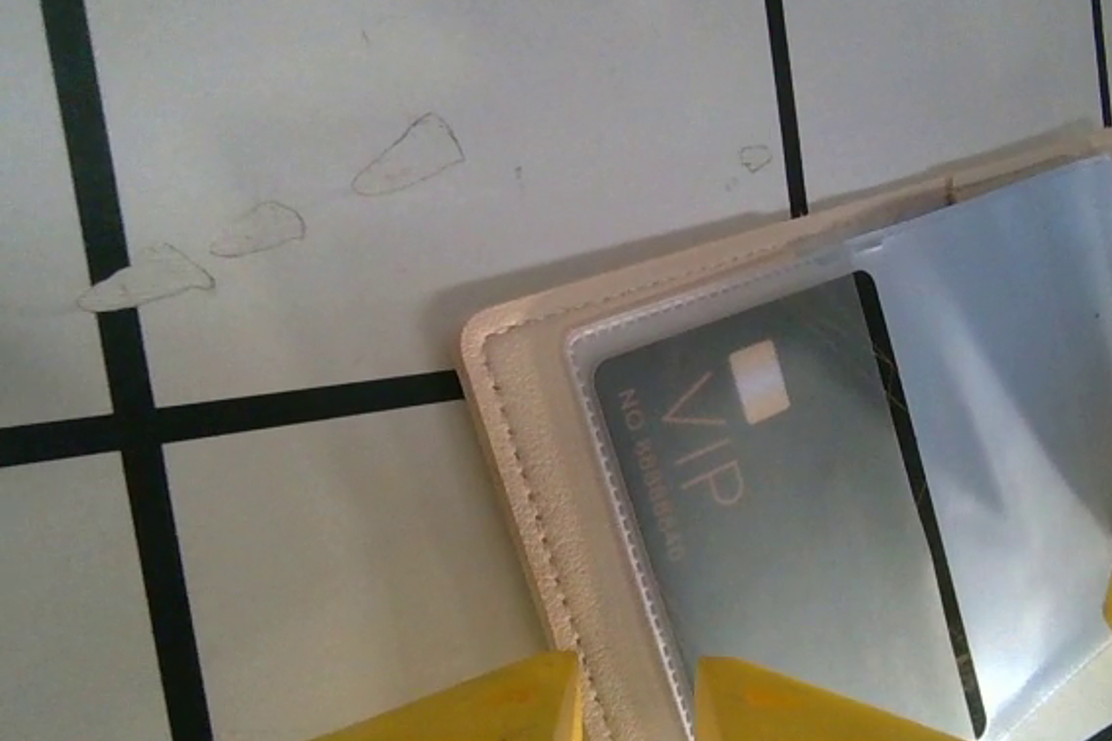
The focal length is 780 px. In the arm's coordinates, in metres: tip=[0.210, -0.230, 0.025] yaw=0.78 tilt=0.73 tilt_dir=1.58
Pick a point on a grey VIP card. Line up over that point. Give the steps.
Grey VIP card: at (785, 487)
Going straight down, the gripper lands at: (582, 664)
Offset right in the image ≈ 0.035 m
Offset up in the image ≈ 0.023 m
Image right, in the arm's axes = (cos(yaw), sin(yaw)) = (cos(0.78), sin(0.78)) = (0.711, 0.703)
Image up, in the arm's axes = (-sin(yaw), cos(yaw)) = (-0.703, 0.711)
Move = offset right · image right + offset up · image up = 0.035 · (0.711, 0.703) + 0.023 · (-0.703, 0.711) = (0.009, 0.041) m
New position = tip + move = (0.210, -0.230) + (0.009, 0.041) = (0.219, -0.189) m
Length of the move = √(0.009² + 0.041²) = 0.042 m
Lined up before moving (within 0.02 m)? 0.042 ≥ 0.02, so no
